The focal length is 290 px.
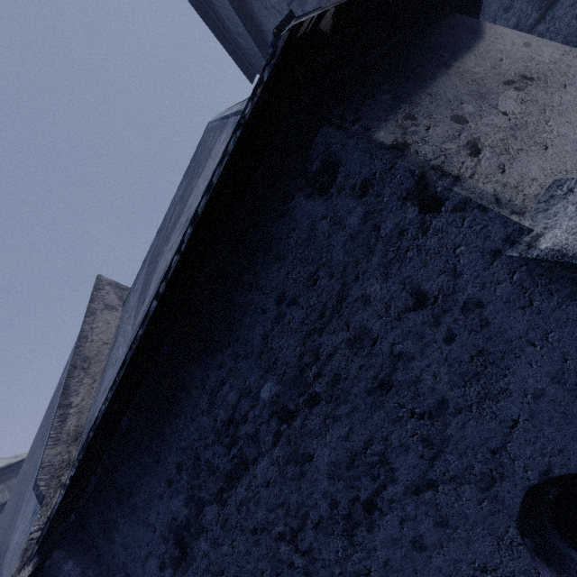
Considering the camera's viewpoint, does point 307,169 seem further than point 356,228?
Yes

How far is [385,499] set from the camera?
2402 mm

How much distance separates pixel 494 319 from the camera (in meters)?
2.08

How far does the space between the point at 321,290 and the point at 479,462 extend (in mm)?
1743

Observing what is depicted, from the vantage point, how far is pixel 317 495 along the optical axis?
264 cm

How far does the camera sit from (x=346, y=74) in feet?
9.53

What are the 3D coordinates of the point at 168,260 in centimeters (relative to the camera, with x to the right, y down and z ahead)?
(-180, -42, 432)

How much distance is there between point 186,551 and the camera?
327 cm

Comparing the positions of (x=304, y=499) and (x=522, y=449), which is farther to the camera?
(x=304, y=499)

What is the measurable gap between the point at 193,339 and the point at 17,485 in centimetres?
1272

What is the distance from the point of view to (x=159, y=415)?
3.39 metres

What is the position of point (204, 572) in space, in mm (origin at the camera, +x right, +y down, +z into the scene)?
(-928, 3123, 3178)

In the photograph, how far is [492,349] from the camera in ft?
6.84

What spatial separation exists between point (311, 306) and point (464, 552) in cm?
220

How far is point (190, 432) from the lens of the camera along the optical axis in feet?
10.5

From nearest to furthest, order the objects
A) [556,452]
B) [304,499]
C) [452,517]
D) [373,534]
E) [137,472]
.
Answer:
1. [556,452]
2. [452,517]
3. [373,534]
4. [304,499]
5. [137,472]

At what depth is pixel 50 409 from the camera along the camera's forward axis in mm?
8961

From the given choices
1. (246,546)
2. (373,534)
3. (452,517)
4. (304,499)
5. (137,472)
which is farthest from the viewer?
(137,472)

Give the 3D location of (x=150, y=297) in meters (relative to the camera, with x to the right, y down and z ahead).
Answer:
(-2.12, 0.14, 4.41)

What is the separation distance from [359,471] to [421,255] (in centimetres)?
189

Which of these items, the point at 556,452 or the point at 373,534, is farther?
the point at 373,534

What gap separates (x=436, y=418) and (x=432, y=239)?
4.56ft

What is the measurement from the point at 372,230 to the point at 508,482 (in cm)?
209
